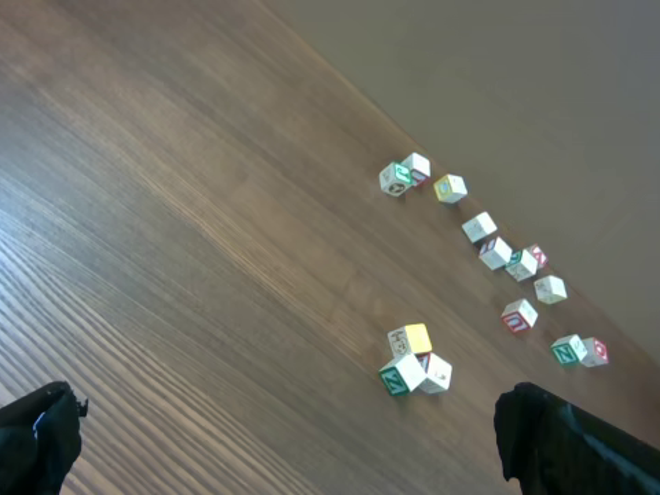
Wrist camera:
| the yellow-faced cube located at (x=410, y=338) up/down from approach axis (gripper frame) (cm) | 21.7 down |
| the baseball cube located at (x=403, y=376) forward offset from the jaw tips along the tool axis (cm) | 27.0 |
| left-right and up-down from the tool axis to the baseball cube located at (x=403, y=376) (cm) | 10.7 right; 23.5 down |
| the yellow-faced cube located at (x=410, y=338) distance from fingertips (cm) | 39.3 |
